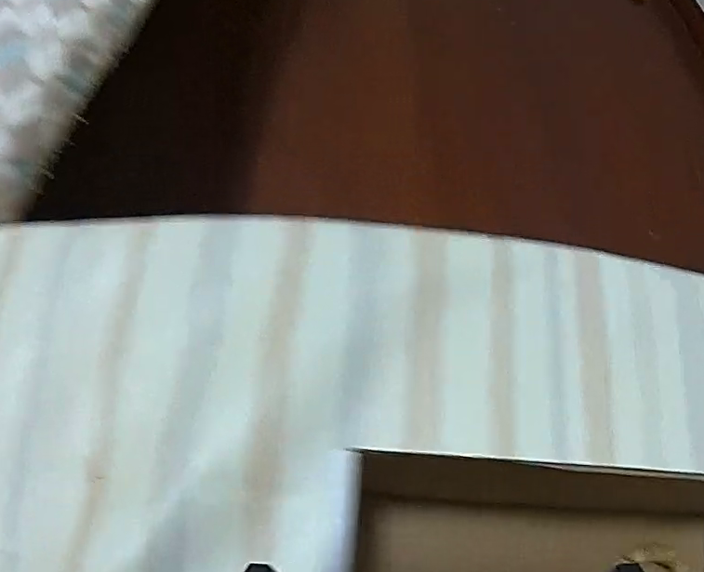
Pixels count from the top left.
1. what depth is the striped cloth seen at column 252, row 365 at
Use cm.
24.5
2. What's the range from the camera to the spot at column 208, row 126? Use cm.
94.1
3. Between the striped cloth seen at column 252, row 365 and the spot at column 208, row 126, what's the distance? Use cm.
79.1
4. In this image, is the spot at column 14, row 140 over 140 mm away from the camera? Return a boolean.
true
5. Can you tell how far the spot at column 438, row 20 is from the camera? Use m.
1.130
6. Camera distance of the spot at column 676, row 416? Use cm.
24.2
